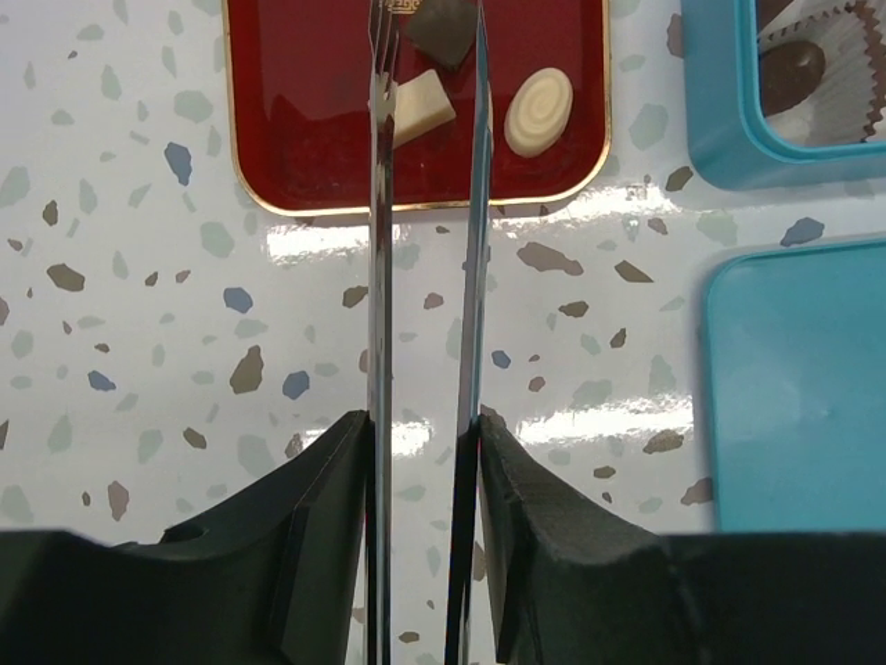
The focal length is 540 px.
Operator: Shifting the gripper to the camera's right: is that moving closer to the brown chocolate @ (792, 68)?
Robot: yes
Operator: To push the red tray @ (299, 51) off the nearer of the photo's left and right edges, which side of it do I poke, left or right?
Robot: right
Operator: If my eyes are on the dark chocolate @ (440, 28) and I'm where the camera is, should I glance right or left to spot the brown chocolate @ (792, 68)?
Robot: right
